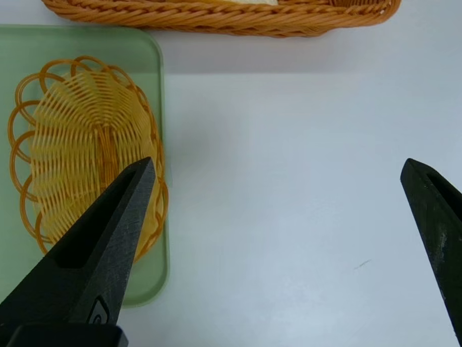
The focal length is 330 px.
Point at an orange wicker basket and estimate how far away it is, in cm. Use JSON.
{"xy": [300, 18], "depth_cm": 26.2}
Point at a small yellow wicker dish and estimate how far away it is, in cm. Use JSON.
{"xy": [92, 133], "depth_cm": 30.2}
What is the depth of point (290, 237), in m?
0.331
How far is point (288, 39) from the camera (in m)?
0.349
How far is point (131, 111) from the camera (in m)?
0.298
